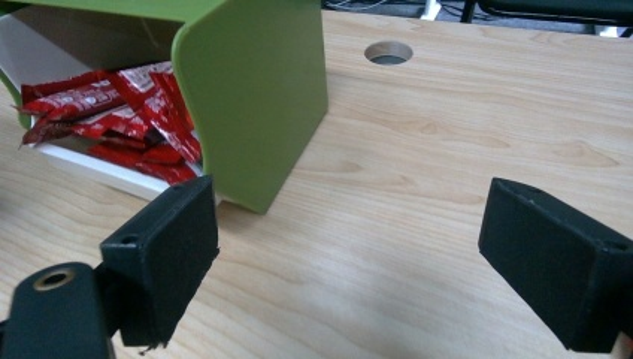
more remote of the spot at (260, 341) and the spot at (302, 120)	spot at (302, 120)
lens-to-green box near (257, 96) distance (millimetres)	172
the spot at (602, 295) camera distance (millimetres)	63
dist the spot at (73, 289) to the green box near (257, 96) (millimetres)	133
